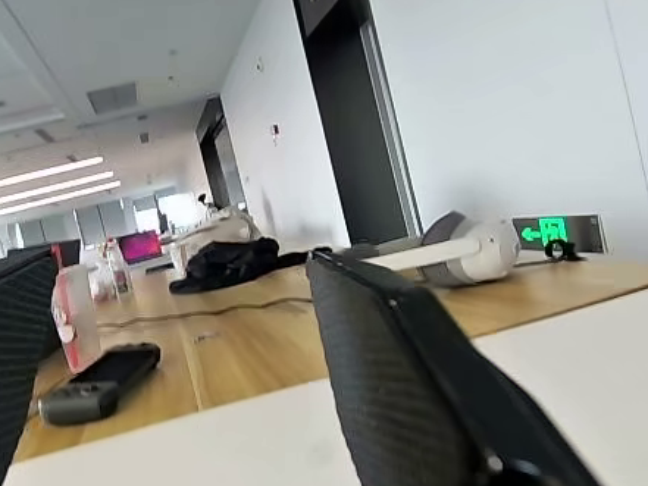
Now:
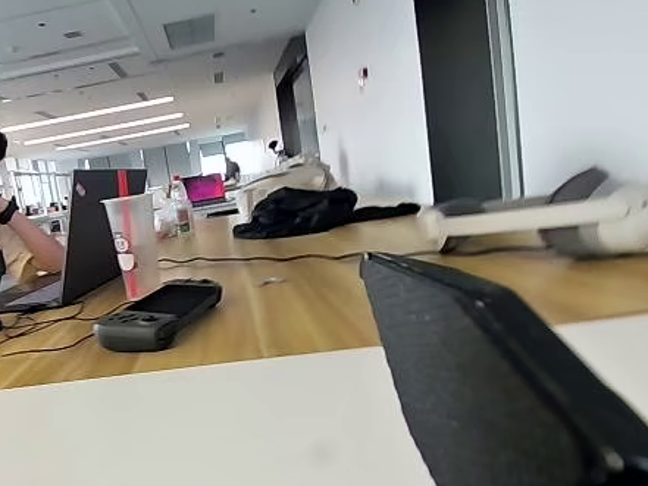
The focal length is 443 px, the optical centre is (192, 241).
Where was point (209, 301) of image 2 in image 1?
[148, 364]
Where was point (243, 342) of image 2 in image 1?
[180, 399]
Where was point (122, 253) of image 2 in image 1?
[61, 325]
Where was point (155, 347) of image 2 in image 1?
[99, 416]
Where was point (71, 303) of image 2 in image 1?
hidden
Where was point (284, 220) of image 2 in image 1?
[215, 273]
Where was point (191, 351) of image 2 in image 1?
[134, 415]
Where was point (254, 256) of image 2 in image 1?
[190, 311]
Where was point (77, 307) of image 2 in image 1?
hidden
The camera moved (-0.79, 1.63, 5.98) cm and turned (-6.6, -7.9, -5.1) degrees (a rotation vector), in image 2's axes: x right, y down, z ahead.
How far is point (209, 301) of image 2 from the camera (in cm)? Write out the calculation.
Same point in image 1: (148, 364)
Lens distortion: small
Without the rotation = (148, 364) rotated by (6.6, 7.9, 5.1) degrees = (201, 308)
Parallax in x = 201 - 209 = -8 px, too small to triangulate
Depth by eye ≈ 58.7 cm
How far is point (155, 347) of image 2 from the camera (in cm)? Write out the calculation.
Same point in image 1: (99, 416)
Lens distortion: small
Without the rotation = (99, 416) rotated by (6.6, 7.9, 5.1) degrees = (151, 351)
Parallax in x = 151 - 155 = -4 px, too small to triangulate
Depth by eye ≈ 47.7 cm
